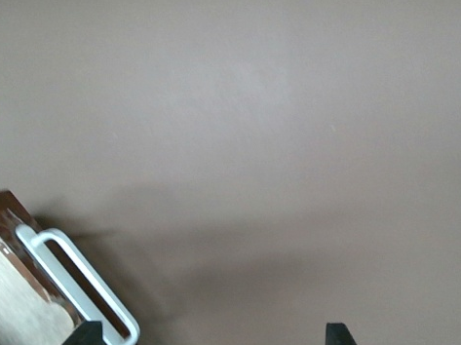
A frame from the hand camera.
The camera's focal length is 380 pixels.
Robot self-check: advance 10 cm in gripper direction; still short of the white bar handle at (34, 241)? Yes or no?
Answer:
Yes.
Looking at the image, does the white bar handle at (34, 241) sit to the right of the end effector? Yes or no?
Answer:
No.
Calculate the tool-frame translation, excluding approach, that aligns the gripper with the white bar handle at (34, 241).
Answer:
Left 21.8 cm; down 5.0 cm.
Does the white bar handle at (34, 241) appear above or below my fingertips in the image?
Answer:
Above.
